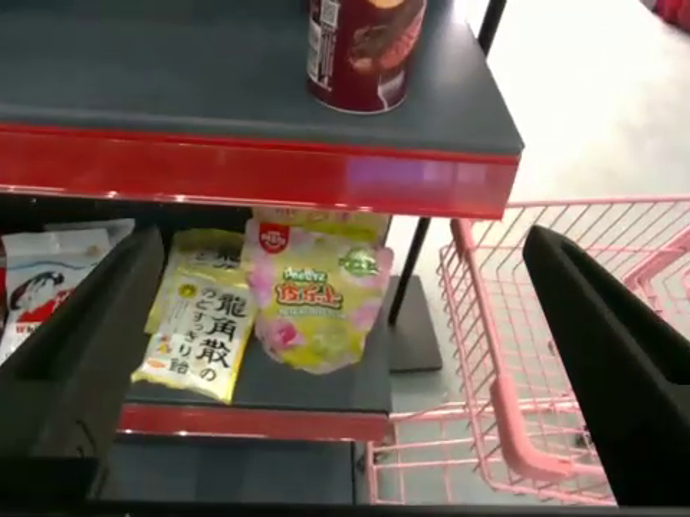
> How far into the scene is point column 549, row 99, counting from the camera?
2156mm.
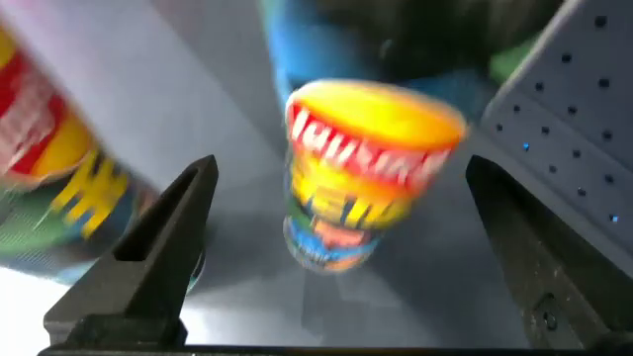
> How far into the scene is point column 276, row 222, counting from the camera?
237mm.
